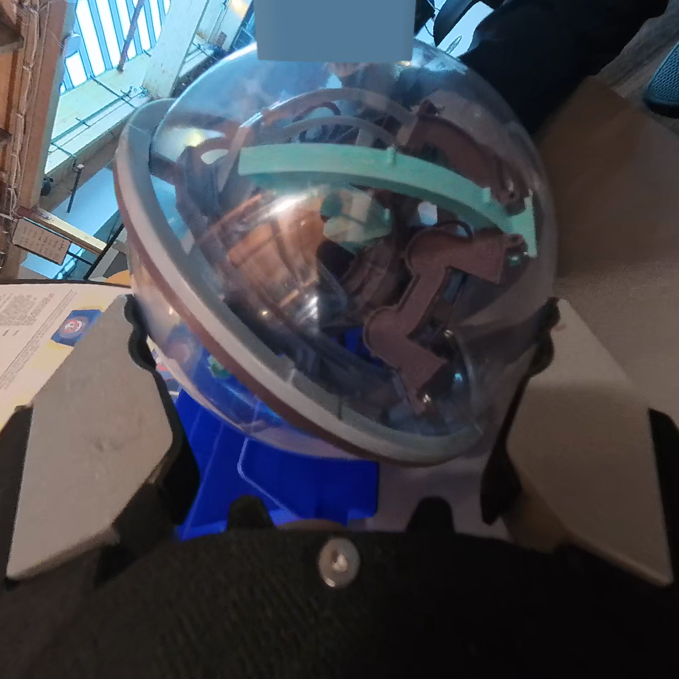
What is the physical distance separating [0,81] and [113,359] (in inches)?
236.04

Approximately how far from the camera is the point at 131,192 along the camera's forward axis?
0.284ft

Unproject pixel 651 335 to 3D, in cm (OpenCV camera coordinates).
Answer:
(13.4, -0.3, 15.3)

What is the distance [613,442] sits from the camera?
0.072m

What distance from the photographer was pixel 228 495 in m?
0.364

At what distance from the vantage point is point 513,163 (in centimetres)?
10.5

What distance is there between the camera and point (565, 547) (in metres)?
0.059

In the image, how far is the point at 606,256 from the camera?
0.602 ft

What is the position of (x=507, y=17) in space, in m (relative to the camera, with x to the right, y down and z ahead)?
(0.128, -0.246, 0.252)

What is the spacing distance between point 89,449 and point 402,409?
0.226 ft

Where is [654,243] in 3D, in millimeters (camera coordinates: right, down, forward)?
(151, -47, 167)

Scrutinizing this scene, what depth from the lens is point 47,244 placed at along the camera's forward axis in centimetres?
262.4

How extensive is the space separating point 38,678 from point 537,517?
70 millimetres

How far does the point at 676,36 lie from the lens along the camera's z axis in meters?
1.125

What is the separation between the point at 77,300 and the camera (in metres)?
0.481

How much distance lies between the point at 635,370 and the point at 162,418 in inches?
7.07

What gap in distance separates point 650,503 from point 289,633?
0.200 ft
